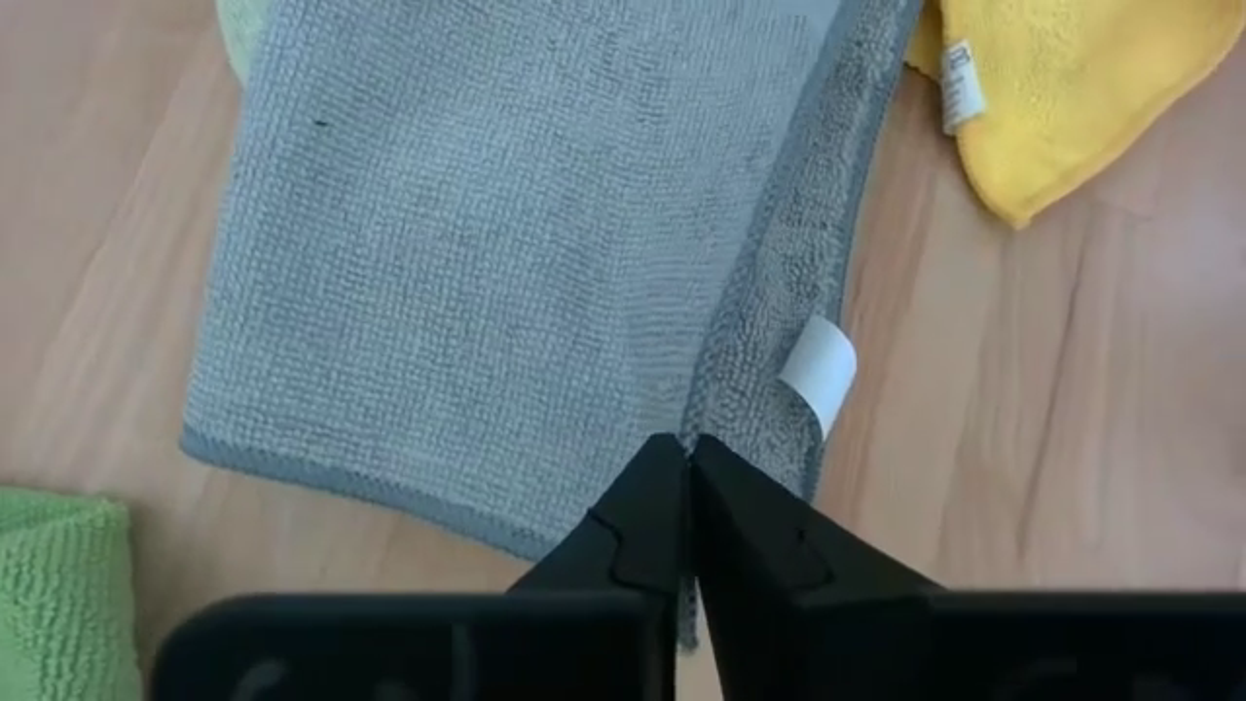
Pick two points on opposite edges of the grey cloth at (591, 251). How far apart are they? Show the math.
Real size ≈ 14.6 cm
Opposite edges: (233, 175), (838, 304)
Size in pixels = √((838 - 233)² + (304 - 175)²) = 619 px
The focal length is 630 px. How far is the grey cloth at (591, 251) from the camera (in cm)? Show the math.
Depth = focal length × real size / size in pixels = 630 × 14.6 / 619 = 14.9 cm
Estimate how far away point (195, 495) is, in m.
0.15
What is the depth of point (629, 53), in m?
0.16
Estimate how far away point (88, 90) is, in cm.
16.2
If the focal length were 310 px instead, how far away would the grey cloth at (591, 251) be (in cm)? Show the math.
Depth = focal length × real size / size in pixels = 310 × 14.6 / 619 = 7.3 cm
